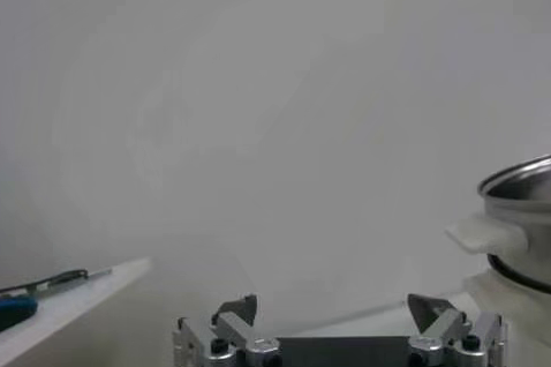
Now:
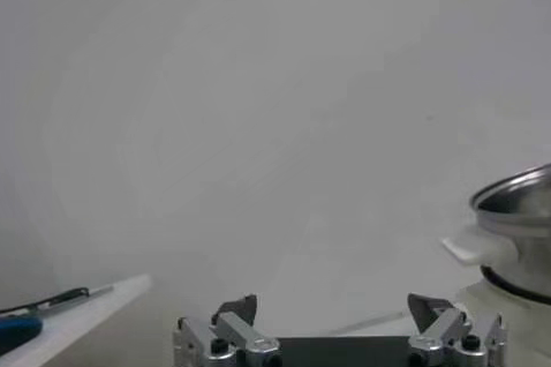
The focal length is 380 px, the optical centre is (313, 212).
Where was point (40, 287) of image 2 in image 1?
[42, 269]
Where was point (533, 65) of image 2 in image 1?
[549, 48]
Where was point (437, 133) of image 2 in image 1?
[446, 118]
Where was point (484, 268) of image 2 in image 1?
[491, 257]
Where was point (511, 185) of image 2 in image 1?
[523, 172]
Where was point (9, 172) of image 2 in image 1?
[10, 152]
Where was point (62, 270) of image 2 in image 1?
[63, 252]
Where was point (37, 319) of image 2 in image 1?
[33, 299]
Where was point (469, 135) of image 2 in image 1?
[480, 121]
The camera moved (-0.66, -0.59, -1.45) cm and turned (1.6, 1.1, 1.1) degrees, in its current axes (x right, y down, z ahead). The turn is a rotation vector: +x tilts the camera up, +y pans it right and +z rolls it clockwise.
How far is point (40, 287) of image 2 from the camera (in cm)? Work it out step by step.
Same point in image 1: (42, 269)
Lens distortion: small
Without the rotation = (42, 269) rotated by (-1.6, -1.1, -1.1) degrees = (31, 286)
Shift in x = 31 - 40 = -9 px, too small to triangulate
Depth: about 69.1 cm
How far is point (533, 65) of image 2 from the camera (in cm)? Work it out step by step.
Same point in image 1: (549, 48)
Lens distortion: small
Without the rotation = (549, 48) rotated by (-1.6, -1.1, -1.1) degrees = (533, 58)
Shift in y = 58 - 65 = -7 px, too small to triangulate
Depth: about 62.0 cm
